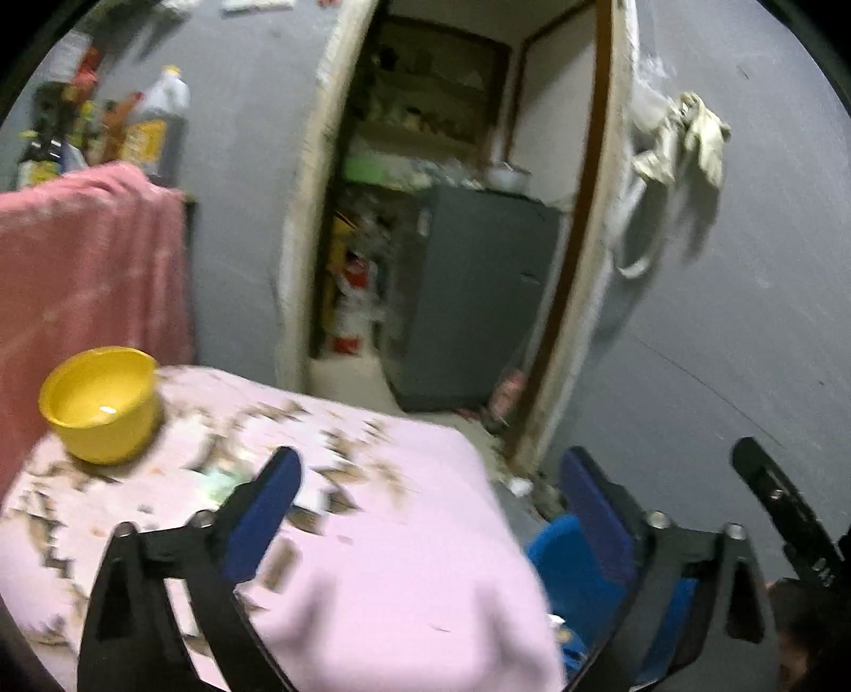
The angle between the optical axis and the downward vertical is 66 degrees.
